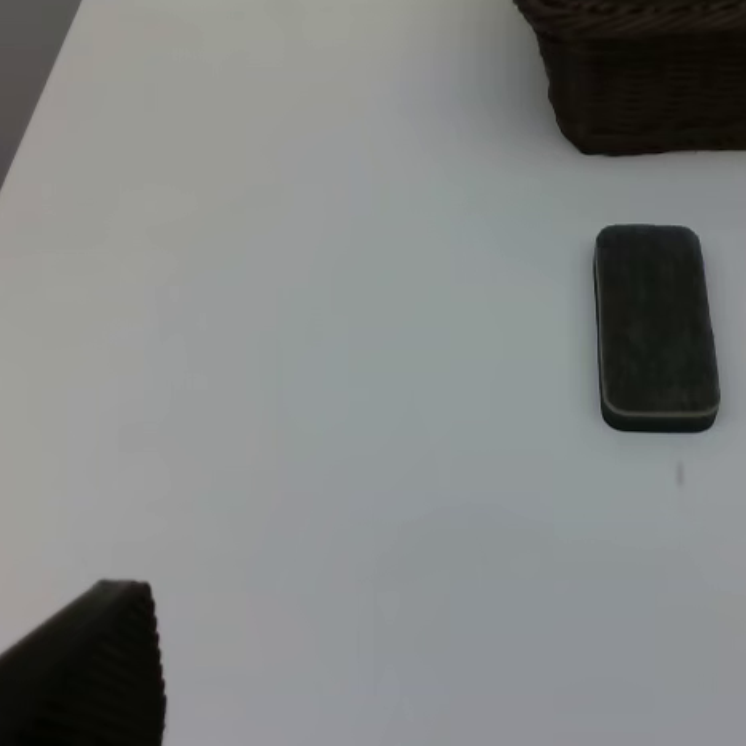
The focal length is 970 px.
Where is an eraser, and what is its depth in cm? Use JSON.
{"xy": [657, 325], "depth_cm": 43.9}
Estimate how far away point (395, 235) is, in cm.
49.5
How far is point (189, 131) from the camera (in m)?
0.542
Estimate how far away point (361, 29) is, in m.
0.589
